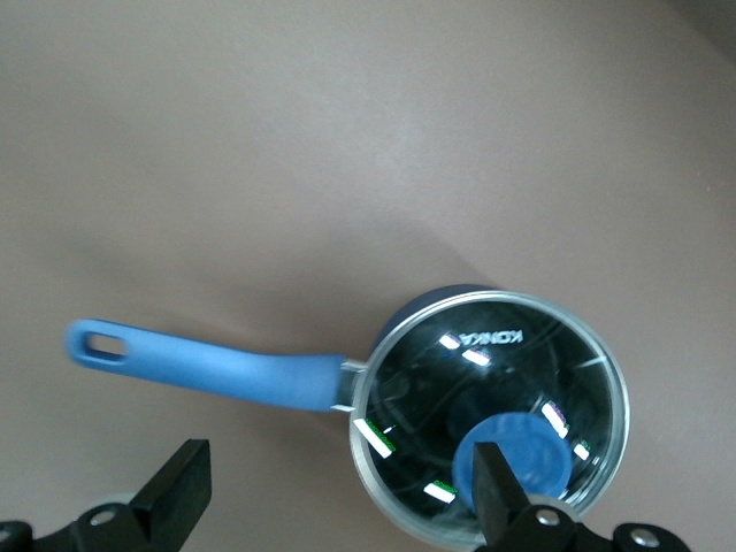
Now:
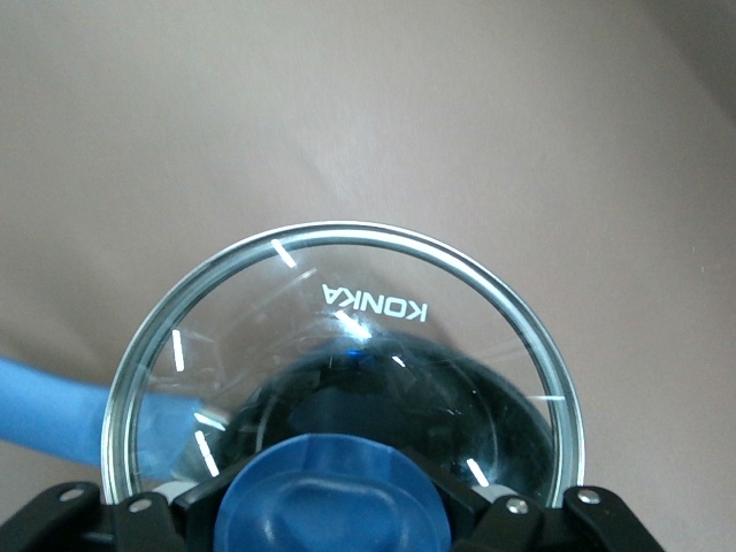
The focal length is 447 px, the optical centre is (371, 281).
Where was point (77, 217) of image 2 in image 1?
[203, 238]
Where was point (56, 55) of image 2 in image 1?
[162, 115]
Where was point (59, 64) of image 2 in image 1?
[165, 122]
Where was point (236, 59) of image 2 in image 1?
[298, 88]
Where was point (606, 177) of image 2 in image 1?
[616, 127]
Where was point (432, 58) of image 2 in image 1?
[456, 54]
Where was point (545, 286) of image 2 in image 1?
[576, 226]
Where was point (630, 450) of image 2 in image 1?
[662, 343]
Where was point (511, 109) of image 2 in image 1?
[528, 85]
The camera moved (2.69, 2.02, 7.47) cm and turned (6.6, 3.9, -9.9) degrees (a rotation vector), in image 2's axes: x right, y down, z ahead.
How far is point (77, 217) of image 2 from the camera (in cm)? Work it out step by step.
In image 1: (203, 238)
Lens distortion: small
Corrected for the turn = (203, 238) rotated by (-6.6, -3.9, 9.9) degrees = (175, 257)
Parallax in x = 175 - 77 = 98 px
Pixels from centre = 175 - 371 = -196 px
Depth = (focal length · move right - pixels from centre · move ahead) / parallax = (447 · 2.69 - (-196) · 7.47) / 98 = (1202.43 - (-1464.12)) / 98 = 2666.55 / 98 = 27.2 cm
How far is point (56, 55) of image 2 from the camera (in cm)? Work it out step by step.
In image 1: (162, 115)
Lens distortion: small
Corrected for the turn = (162, 115) rotated by (-6.6, -3.9, 9.9) degrees = (161, 132)
Parallax in x = 161 - 56 = 105 px
Pixels from centre = 161 - 371 = -210 px
Depth = (focal length · move right - pixels from centre · move ahead) / parallax = (447 · 2.69 - (-210) · 7.47) / 105 = (1202.43 - (-1568.7)) / 105 = 2771.13 / 105 = 26.4 cm
